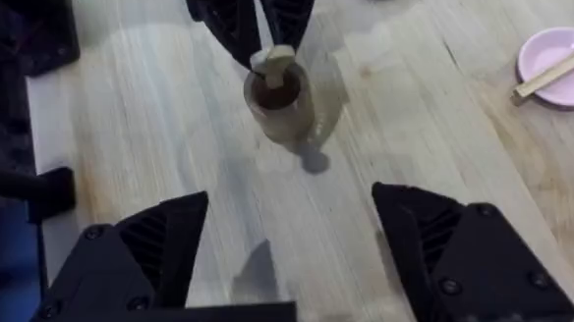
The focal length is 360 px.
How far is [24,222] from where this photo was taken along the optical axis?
408mm

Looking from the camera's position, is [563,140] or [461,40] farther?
[461,40]

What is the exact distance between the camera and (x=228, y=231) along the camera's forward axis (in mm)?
338

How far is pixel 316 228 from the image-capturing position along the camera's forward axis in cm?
32.7

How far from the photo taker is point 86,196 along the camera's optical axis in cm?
37.0

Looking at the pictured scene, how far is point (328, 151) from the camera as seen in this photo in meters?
0.346

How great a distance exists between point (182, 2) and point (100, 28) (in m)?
0.104

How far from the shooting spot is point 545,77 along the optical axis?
1.046ft

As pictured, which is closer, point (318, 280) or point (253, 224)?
point (318, 280)

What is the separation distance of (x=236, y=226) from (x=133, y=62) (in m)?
0.227

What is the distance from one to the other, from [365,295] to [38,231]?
0.336 m

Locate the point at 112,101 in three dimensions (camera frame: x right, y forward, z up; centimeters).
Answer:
(-19.4, 39.8, 6.6)

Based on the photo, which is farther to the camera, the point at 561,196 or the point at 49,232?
the point at 49,232

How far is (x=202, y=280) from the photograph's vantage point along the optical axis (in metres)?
0.329

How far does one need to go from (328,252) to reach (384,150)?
108mm

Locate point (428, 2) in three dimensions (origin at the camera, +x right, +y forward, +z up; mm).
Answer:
(148, 375, 167)

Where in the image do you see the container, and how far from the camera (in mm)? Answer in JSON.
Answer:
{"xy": [278, 103], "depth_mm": 315}

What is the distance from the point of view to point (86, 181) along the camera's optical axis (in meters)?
0.376
